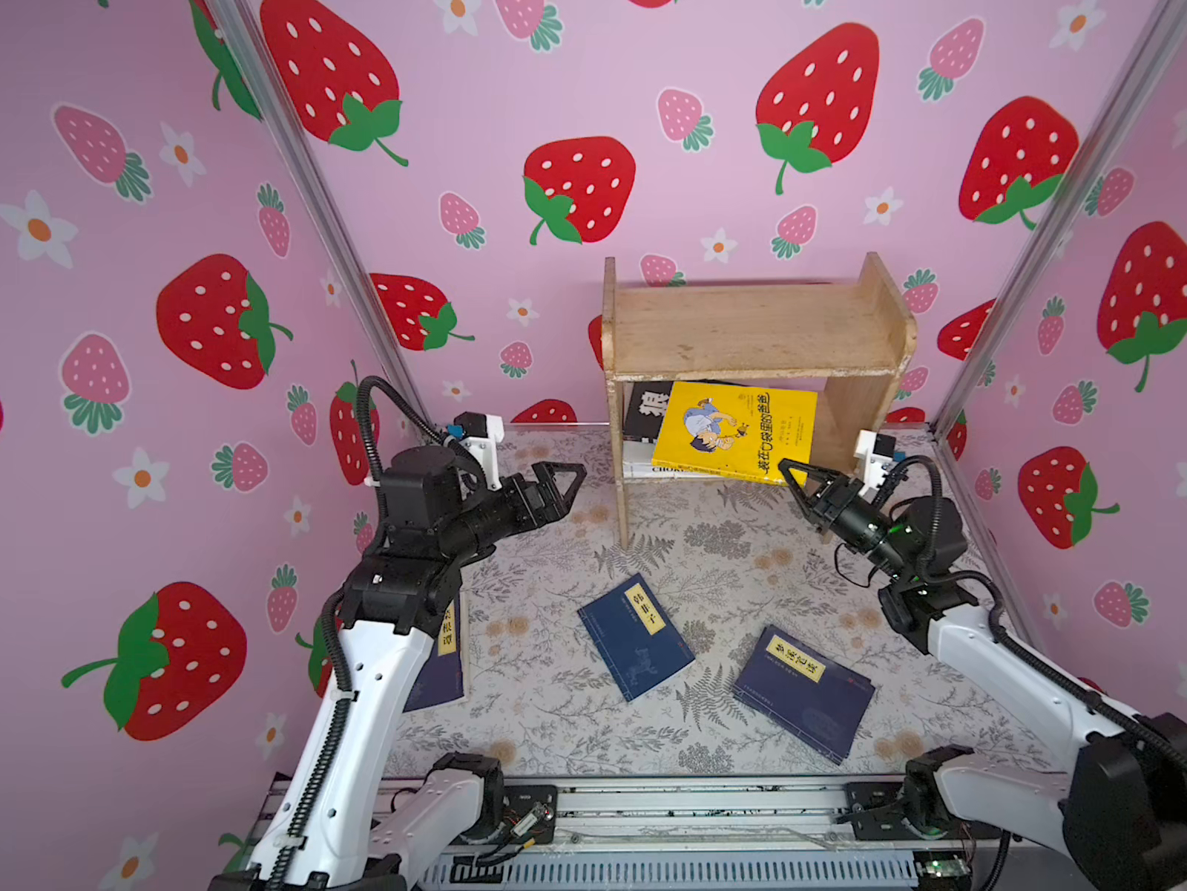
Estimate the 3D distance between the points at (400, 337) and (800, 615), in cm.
94.5
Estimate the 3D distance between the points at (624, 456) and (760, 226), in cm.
47.2
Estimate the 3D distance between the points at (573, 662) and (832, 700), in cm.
41.7
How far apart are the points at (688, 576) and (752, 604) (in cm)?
12.6
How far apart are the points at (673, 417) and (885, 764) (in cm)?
59.9
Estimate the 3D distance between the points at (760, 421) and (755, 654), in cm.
38.8
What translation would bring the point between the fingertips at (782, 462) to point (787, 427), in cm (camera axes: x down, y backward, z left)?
-5.0, -1.7, -1.1
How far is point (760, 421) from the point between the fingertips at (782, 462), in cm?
7.0
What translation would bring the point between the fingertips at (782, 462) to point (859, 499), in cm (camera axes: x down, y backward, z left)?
4.7, 5.2, -8.4
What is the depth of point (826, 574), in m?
1.003
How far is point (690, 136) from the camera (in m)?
0.830
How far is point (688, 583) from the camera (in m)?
0.988
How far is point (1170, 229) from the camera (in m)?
0.720
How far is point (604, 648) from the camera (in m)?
0.908
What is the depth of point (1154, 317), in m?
0.736
